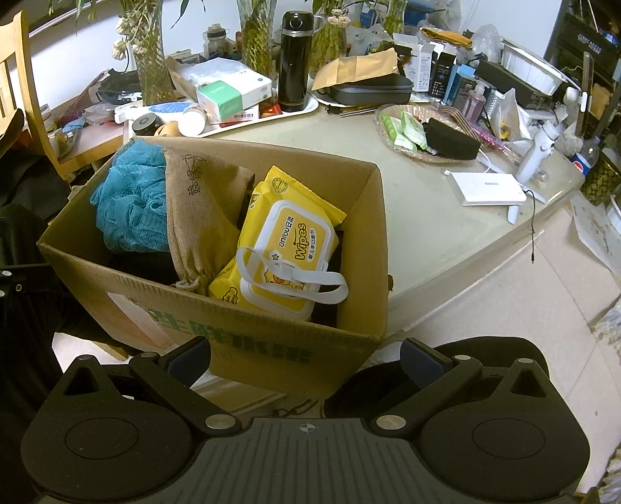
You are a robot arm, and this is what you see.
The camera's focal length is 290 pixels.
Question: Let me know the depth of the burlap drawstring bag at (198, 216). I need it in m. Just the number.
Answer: 0.201

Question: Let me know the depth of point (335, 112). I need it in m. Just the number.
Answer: 0.603

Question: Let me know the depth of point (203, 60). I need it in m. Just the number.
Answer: 0.795

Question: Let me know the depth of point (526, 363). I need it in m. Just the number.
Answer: 0.072

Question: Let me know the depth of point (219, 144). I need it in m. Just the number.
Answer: 0.248

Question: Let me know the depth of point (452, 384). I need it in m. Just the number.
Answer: 0.070

